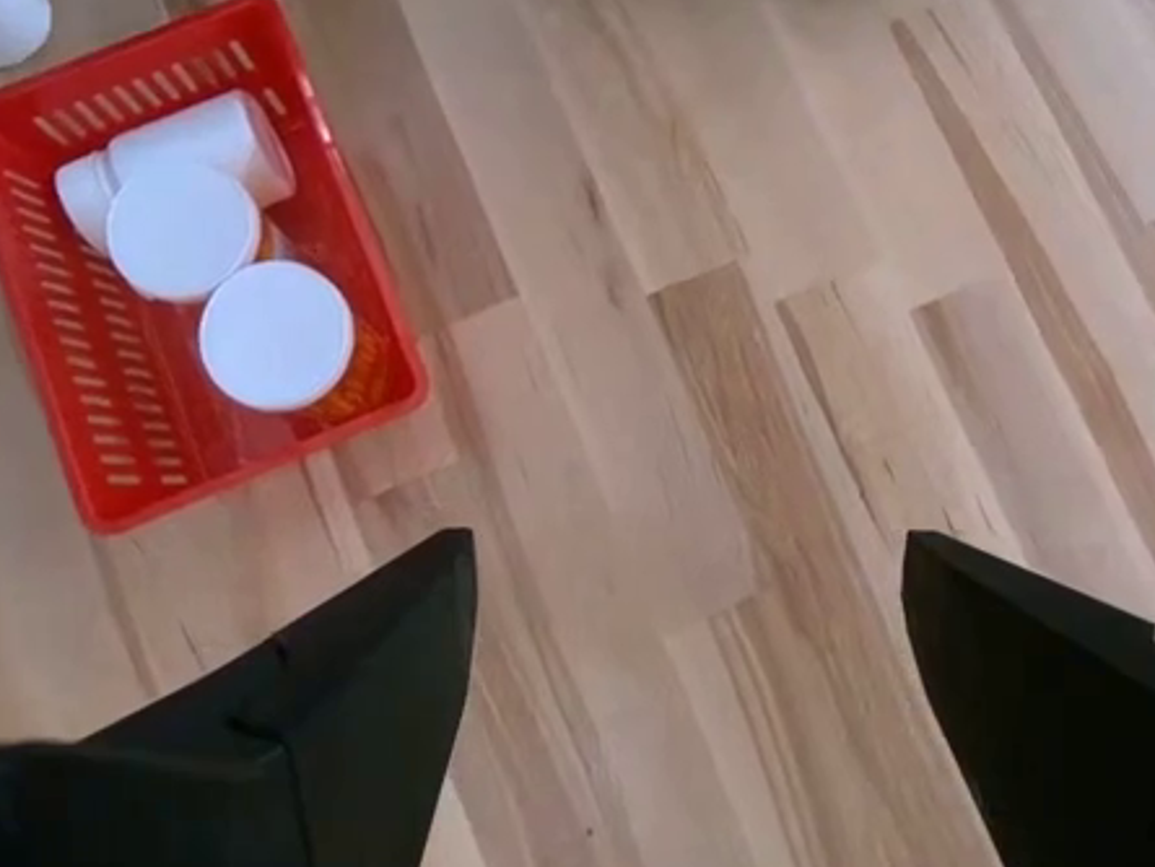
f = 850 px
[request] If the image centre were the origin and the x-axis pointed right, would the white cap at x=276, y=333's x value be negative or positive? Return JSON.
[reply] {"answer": "negative"}
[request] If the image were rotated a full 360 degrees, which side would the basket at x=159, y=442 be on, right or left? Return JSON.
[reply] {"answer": "left"}
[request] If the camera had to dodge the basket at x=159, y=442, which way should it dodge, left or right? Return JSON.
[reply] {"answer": "right"}
